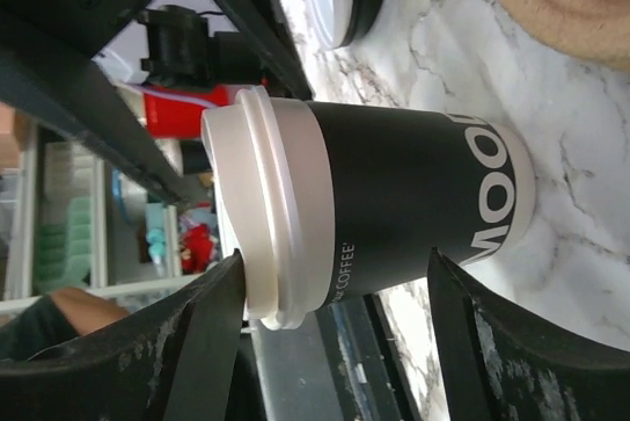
For this frame, decide whether the end effector is aligned with the cup to within 3.3 centimetres. yes
